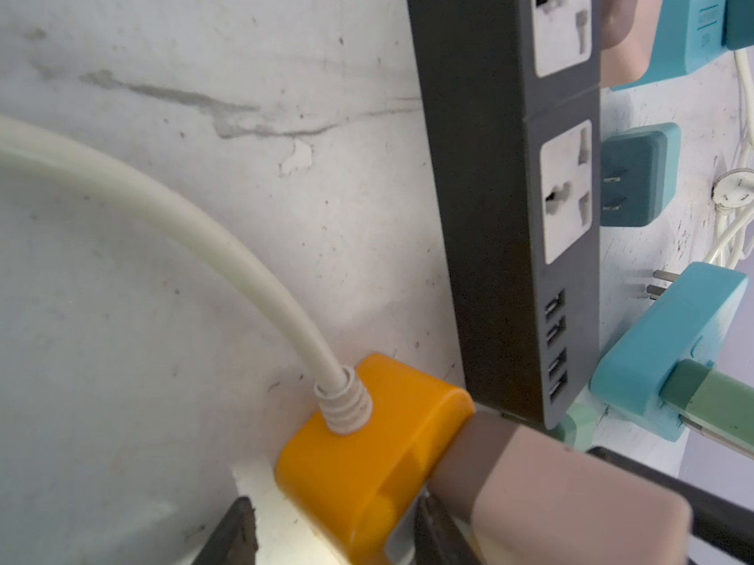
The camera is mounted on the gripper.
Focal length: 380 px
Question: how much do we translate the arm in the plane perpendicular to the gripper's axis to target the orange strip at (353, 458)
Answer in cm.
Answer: Right by 0.4 centimetres; up by 1.4 centimetres

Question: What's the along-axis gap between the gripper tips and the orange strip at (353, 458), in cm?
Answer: 0.6 centimetres

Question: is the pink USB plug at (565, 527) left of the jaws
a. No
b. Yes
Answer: a. No

